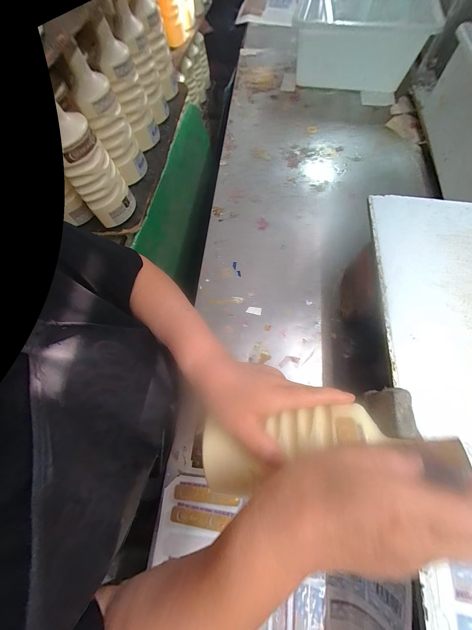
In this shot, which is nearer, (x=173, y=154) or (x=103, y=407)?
(x=103, y=407)

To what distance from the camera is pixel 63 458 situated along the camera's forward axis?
18.1 cm

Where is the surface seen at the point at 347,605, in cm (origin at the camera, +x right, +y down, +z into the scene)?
(13.9, 36.3, 28.9)

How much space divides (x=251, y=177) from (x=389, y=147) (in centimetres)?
38.6

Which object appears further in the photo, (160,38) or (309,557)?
(160,38)

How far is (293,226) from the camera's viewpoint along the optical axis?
53.0cm

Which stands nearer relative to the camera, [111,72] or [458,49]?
[111,72]

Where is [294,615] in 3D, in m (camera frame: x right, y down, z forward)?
(0.074, 0.379, 0.292)

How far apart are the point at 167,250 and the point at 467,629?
27.75 inches

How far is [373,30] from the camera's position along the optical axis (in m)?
0.512

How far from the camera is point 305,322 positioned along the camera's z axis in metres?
0.442

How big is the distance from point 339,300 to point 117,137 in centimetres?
54.6

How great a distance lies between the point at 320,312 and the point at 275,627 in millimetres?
443

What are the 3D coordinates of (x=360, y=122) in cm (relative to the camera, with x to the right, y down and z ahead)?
(37.3, -57.5, 69.0)

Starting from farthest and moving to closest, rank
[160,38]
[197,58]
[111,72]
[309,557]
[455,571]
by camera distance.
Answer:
1. [197,58]
2. [160,38]
3. [111,72]
4. [455,571]
5. [309,557]

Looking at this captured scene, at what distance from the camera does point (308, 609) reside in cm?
29.2

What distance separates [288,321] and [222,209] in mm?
310

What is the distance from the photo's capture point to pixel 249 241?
51.4cm

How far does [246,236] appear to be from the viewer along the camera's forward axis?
52.3 centimetres

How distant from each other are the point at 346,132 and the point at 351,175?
0.492 feet

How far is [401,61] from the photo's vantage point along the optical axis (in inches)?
25.55

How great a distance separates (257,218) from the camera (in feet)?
1.764

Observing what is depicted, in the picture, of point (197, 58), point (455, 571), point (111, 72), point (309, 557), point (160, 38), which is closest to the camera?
point (309, 557)
